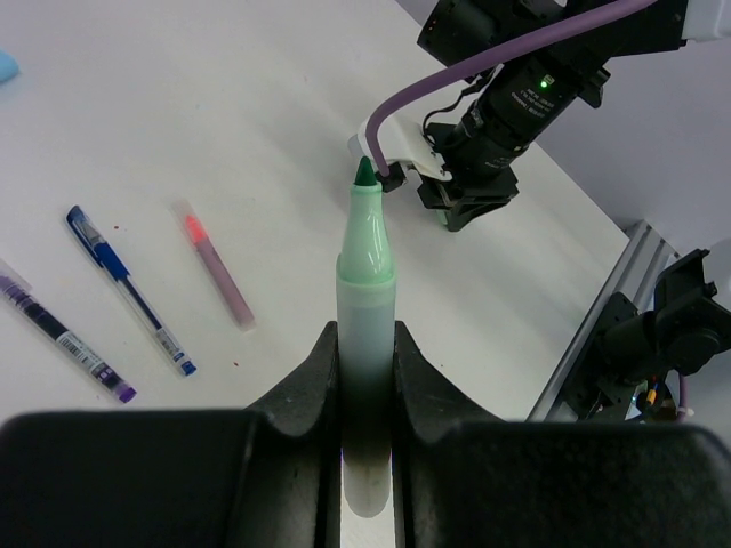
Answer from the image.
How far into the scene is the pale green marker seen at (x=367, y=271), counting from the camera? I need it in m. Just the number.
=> 0.098
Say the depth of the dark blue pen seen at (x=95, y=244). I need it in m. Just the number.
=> 0.313
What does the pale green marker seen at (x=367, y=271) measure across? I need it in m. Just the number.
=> 0.013
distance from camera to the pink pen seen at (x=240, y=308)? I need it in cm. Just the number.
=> 33.9
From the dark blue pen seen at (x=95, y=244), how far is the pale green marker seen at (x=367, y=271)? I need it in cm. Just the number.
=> 29.0
